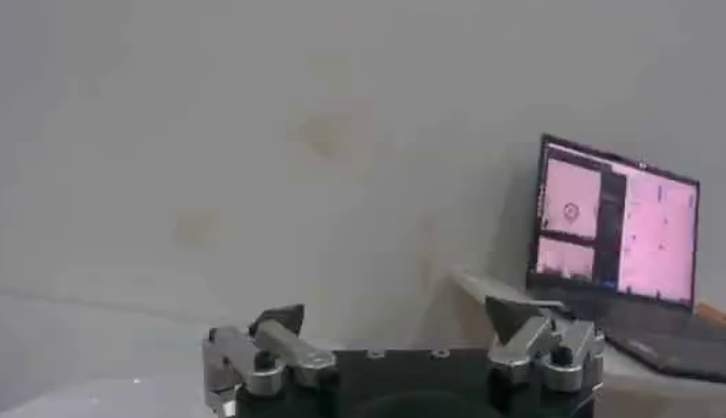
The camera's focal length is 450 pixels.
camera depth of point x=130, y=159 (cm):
65
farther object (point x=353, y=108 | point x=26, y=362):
point x=353, y=108
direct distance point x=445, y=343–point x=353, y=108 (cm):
44
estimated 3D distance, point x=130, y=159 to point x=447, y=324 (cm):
57
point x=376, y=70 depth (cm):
70
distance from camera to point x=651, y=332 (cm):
57
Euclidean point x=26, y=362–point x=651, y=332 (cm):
75
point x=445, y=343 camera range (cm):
79
